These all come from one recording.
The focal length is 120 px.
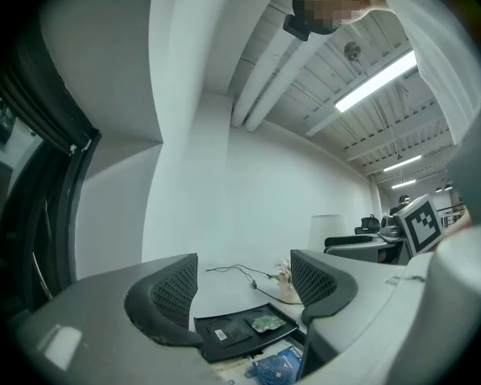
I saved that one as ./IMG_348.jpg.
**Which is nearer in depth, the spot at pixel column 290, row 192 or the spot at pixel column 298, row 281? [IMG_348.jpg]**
spot at pixel column 298, row 281

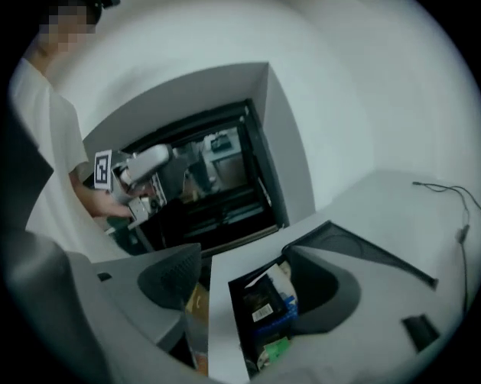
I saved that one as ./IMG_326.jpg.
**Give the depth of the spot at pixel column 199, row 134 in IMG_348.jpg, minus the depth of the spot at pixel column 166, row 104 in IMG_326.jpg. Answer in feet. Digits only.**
2.3

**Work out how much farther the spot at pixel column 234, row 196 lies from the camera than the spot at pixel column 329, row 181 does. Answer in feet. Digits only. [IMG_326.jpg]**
3.0

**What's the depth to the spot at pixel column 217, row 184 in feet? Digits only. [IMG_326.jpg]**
4.7

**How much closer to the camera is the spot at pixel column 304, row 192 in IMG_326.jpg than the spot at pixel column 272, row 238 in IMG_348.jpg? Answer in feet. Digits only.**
3.0

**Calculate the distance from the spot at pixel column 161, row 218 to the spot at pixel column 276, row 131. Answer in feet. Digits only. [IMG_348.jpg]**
6.2

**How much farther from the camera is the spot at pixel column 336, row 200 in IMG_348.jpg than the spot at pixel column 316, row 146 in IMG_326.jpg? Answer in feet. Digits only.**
5.3

